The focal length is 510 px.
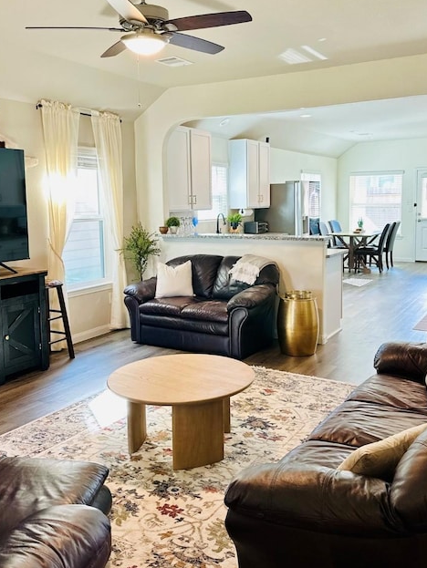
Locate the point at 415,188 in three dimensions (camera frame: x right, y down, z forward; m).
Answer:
(4.59, -2.18, 11.38)

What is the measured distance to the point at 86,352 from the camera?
5.33 meters

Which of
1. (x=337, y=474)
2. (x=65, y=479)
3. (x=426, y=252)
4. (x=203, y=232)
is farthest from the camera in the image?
(x=426, y=252)

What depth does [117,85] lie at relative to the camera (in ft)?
17.4

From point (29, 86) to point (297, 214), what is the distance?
204 inches

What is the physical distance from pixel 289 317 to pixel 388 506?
354 centimetres

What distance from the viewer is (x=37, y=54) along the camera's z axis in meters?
4.33

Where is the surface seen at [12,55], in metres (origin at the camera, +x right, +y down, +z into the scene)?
(-1.67, -1.91, 4.19)

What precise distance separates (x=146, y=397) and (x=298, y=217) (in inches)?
254

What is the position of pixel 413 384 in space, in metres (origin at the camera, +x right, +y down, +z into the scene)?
(1.16, 0.58, 2.98)

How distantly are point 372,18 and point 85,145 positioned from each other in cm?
336

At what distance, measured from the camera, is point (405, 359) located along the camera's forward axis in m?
3.12

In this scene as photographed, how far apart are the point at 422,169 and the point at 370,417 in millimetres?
10087

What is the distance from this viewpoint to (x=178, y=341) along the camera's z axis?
522cm

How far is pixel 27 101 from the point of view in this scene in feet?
16.1

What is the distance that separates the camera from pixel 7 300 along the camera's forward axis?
4.41 m

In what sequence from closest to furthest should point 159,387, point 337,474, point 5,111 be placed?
point 337,474, point 159,387, point 5,111

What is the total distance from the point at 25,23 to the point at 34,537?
3408 millimetres

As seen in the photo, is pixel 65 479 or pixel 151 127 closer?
pixel 65 479

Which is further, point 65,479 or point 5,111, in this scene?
point 5,111

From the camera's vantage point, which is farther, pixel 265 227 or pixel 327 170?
pixel 327 170

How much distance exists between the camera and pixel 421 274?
9.72 m

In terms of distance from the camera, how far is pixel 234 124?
7519 mm
